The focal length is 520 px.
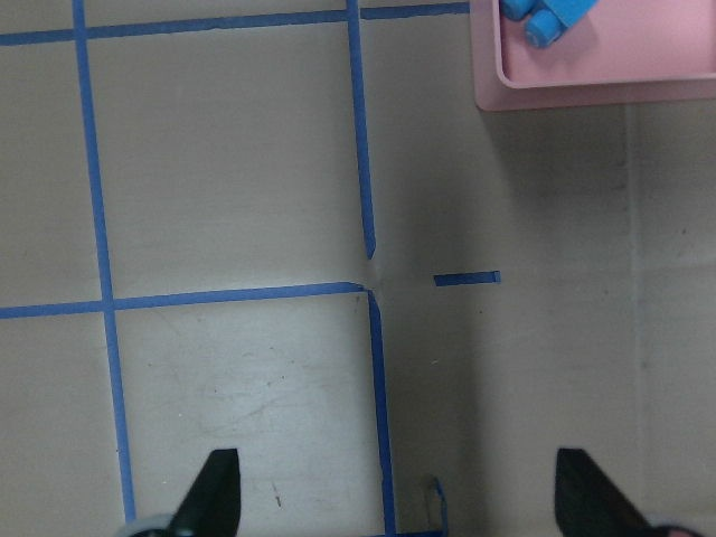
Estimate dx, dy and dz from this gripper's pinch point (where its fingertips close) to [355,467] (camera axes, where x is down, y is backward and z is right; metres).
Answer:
(0.125, -0.321, -0.018)

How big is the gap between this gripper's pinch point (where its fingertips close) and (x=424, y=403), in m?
0.328

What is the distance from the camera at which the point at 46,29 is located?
453mm

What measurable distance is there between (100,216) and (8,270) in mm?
97

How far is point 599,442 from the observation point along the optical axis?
1.581 ft

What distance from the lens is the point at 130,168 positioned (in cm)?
46.2

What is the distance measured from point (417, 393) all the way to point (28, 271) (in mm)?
370

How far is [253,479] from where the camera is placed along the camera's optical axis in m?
0.481

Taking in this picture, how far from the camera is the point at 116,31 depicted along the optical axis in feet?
1.491

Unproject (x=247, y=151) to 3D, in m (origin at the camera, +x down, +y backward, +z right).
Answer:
(-0.106, -0.463, -0.101)

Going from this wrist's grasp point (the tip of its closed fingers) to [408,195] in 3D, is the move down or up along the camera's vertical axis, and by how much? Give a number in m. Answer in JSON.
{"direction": "up", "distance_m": 0.125}

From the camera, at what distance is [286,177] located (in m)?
0.464

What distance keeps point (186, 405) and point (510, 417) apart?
0.980 ft

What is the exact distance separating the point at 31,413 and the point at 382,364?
0.324m

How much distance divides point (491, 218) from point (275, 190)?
0.643ft

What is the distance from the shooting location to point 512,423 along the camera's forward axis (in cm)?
48.0

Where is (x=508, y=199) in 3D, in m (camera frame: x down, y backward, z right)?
(-0.064, -0.468, 0.133)

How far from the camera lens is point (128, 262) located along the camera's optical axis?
0.467 meters

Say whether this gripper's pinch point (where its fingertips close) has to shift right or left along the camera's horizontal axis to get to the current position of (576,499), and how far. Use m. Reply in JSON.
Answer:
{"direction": "right", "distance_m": 0.042}

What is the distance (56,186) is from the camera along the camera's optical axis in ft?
1.515

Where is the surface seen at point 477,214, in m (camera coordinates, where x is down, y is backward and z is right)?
(-0.051, -0.468, 0.105)

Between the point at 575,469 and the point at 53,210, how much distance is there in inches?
18.86
